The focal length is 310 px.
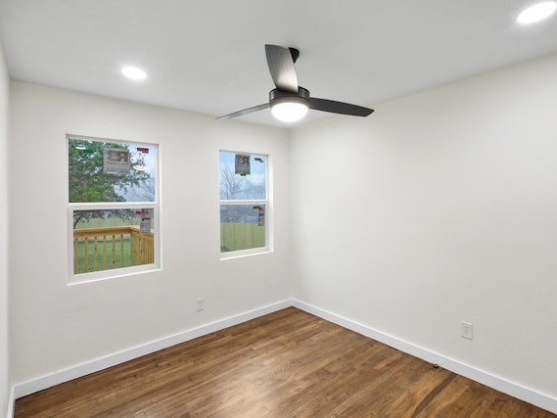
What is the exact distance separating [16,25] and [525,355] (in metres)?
3.82

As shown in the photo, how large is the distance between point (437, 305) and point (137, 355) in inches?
109

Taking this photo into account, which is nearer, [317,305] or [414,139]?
[414,139]

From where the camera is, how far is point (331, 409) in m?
2.20

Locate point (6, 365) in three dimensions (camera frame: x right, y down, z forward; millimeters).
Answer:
(-1783, 1027, 2081)

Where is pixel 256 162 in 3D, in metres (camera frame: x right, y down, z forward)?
(-0.27, -0.60, 4.02)

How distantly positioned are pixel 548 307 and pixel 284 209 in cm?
280

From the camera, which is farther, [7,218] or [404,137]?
[404,137]

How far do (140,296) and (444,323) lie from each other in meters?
2.78

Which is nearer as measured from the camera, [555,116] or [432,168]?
[555,116]

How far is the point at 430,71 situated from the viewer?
232 cm

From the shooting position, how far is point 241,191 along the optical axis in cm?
389

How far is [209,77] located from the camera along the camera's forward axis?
2398 millimetres

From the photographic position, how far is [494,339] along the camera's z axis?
7.85ft

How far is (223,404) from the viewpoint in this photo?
2.28 metres

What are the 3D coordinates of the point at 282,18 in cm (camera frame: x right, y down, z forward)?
(2, -98, 161)

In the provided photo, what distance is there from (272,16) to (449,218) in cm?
210

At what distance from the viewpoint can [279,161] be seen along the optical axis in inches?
161

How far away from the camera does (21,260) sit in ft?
7.93

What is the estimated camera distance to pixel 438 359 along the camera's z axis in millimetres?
2726

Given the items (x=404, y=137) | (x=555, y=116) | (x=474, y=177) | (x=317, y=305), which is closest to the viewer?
(x=555, y=116)

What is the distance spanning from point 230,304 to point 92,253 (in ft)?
5.08

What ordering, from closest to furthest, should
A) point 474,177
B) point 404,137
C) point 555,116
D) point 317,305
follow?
point 555,116 → point 474,177 → point 404,137 → point 317,305
